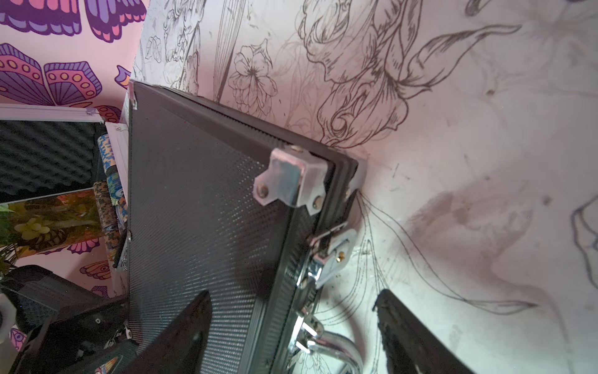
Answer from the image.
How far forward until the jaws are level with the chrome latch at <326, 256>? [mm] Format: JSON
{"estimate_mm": 10}
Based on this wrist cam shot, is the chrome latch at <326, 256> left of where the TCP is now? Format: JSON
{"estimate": false}
